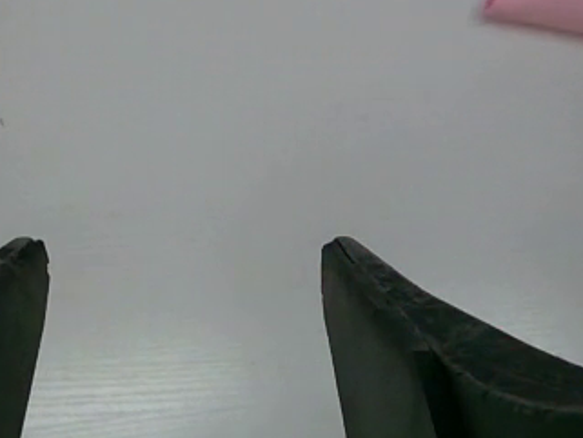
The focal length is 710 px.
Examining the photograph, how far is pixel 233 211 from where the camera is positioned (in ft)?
1.272

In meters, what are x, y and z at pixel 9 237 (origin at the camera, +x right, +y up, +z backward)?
(-0.155, -0.010, -0.377)

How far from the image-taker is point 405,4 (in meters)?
0.434

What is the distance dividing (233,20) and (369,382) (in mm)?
349

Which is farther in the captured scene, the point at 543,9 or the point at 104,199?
the point at 543,9

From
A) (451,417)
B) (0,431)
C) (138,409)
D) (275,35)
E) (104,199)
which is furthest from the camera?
(275,35)

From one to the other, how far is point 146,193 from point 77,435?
0.130 metres

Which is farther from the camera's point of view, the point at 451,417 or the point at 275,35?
the point at 275,35

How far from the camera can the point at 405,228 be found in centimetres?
38.9

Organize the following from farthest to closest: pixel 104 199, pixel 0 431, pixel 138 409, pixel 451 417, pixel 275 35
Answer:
pixel 275 35
pixel 104 199
pixel 138 409
pixel 0 431
pixel 451 417

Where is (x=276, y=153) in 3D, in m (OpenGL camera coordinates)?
(-0.009, 0.037, -0.399)

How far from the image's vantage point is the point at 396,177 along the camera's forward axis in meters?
0.398

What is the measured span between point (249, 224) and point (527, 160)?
15.7 centimetres

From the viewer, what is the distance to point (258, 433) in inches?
13.95

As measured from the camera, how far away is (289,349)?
367 mm

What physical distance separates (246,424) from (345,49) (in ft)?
0.716

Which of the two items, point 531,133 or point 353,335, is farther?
point 531,133

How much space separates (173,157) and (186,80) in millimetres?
49

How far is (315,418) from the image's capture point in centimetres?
35.8

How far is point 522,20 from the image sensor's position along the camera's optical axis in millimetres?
431

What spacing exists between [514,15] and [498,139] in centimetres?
8.0

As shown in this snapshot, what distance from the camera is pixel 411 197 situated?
39.5cm

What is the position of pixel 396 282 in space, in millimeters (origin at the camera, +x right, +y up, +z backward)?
(16, -10, -116)
